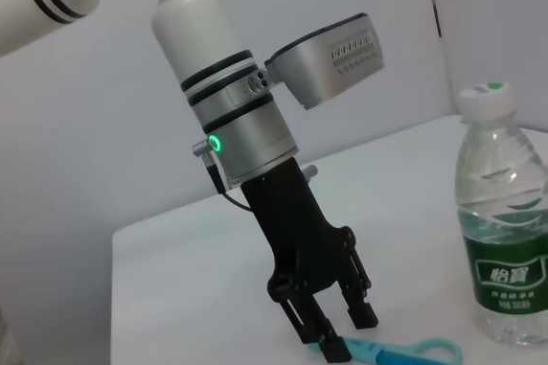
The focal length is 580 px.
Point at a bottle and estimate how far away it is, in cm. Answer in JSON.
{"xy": [502, 198], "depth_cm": 37.5}
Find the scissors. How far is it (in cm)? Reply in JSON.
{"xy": [401, 359], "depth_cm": 41.5}
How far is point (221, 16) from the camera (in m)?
0.416
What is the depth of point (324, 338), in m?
0.418
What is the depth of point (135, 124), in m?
0.910
